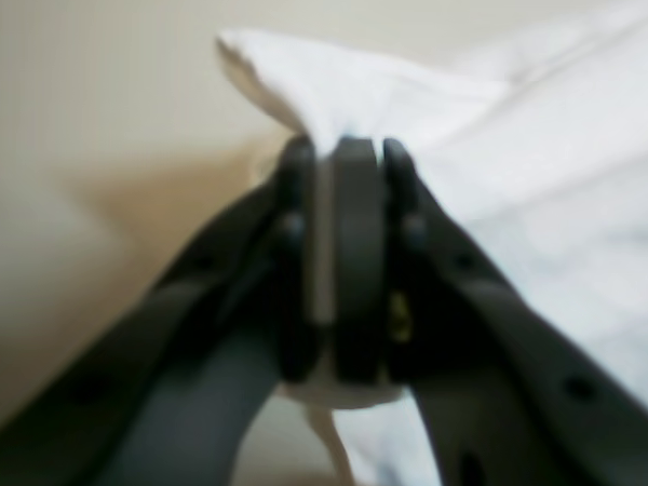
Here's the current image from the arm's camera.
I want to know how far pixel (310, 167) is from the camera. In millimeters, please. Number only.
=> 109
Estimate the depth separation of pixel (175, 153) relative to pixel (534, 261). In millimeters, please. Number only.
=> 67
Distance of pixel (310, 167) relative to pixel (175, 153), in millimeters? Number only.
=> 128
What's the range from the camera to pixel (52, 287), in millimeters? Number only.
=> 256
